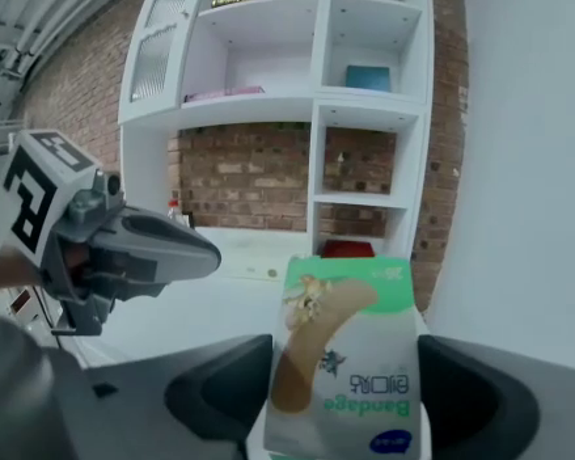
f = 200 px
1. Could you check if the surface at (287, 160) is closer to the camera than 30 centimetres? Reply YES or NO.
NO
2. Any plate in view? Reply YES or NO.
NO
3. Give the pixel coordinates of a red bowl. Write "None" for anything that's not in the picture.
None
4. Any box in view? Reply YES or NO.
YES
